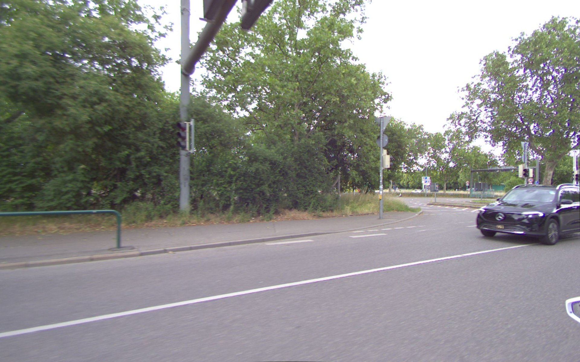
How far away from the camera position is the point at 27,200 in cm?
916

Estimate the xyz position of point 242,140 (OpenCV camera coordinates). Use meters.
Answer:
(-1.91, -1.58, 11.43)

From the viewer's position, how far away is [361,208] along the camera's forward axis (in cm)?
1607

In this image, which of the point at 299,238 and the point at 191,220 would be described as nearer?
the point at 299,238

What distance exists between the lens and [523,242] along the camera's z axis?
8.22 metres

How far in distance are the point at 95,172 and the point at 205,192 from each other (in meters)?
3.59

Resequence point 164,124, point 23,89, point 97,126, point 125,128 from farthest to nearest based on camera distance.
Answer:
point 164,124 > point 125,128 > point 97,126 > point 23,89

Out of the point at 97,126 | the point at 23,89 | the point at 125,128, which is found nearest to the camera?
the point at 23,89

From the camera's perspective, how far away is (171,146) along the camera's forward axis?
1171 cm

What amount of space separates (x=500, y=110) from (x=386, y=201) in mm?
16155

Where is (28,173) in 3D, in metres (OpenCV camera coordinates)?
(-8.24, -0.27, 9.29)

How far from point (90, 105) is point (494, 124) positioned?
32013 mm

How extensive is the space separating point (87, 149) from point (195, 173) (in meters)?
3.59

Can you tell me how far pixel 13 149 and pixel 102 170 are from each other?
101 inches

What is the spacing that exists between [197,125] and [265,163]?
2.85m

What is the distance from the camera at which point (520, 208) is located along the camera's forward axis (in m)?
8.88

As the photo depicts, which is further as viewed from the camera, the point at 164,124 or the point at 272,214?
the point at 272,214

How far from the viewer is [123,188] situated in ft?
32.9

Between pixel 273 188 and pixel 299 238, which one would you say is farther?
pixel 273 188

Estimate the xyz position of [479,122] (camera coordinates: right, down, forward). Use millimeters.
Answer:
(19690, -6163, 31303)

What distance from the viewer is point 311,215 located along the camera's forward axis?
13.0 metres

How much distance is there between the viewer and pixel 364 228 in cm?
1081

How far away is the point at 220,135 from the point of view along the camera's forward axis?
1105cm
